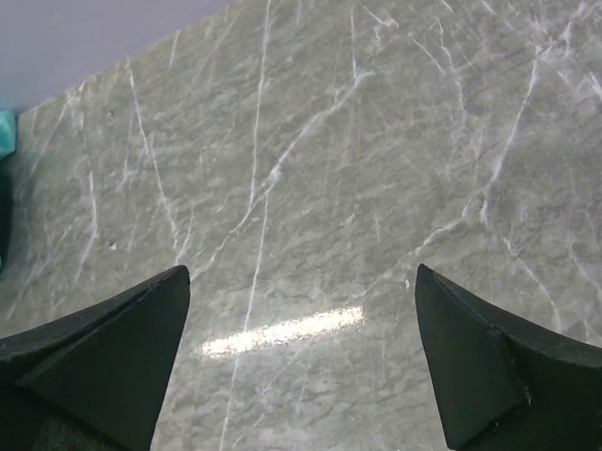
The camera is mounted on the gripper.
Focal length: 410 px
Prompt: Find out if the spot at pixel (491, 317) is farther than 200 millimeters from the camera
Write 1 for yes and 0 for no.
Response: 0

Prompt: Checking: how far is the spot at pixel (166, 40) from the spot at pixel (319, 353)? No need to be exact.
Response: ~477 millimeters

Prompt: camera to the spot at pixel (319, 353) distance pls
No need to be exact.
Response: ~374 millimeters

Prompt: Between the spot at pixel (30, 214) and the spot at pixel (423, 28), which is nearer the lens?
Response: the spot at pixel (423, 28)

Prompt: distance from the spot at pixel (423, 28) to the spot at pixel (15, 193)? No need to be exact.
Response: ~616 millimeters

